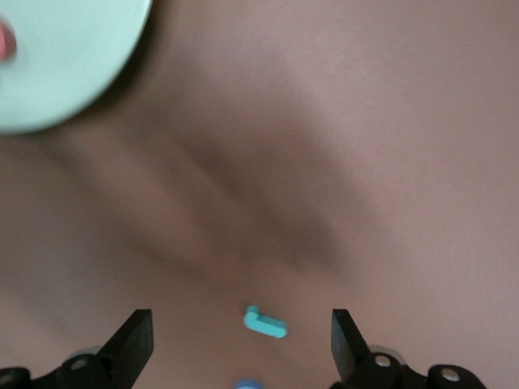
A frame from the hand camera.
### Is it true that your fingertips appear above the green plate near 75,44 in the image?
nope

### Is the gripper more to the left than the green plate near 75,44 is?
nope

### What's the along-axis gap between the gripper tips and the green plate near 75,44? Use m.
0.027

